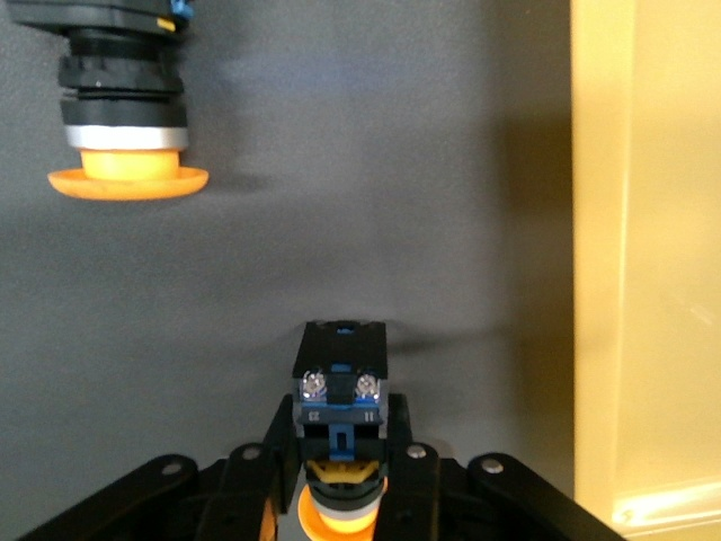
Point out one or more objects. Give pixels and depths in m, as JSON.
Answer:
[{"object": "yellow button", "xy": [340, 435], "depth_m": 0.130}]

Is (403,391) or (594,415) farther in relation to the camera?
(403,391)

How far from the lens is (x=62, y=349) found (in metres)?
0.164

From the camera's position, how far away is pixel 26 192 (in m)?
0.141

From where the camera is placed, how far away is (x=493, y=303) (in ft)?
0.541

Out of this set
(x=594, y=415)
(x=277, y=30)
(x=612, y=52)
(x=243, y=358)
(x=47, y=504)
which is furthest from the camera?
(x=47, y=504)

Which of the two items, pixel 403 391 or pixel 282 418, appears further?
pixel 403 391

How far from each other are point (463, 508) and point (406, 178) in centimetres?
9.8

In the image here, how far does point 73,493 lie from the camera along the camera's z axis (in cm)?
19.2

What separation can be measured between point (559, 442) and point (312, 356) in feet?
0.426

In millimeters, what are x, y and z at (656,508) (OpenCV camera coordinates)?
(144, 116, 212)

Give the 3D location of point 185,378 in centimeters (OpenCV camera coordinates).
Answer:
(-7.1, 4.2, 17.2)

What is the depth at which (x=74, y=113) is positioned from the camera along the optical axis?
0.106 metres

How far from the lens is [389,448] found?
12.5cm

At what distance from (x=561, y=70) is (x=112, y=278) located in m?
0.165

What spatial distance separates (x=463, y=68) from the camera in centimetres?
13.2

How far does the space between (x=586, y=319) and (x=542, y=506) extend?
0.061 metres

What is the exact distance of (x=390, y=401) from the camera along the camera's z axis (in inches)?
5.93
